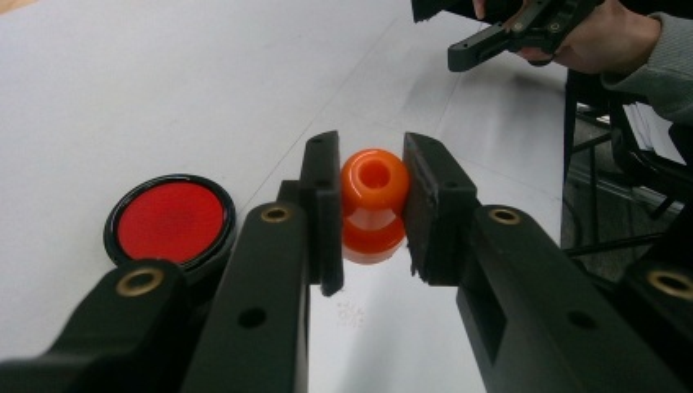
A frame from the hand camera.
Of the two, the red disc at [170, 221] and point [471, 133], the one nearest the camera is the red disc at [170, 221].
The camera sees point [92, 272] at a depth of 19 cm.
As far as I can tell, point [28, 23] is 31 cm from the camera.
The camera sees point [54, 22] at a depth of 32 cm.
From where the picture was taken, point [406, 161] is about 11 cm away.
The direct distance between point [92, 272] and the red disc at [170, 221] works out to 5 cm.
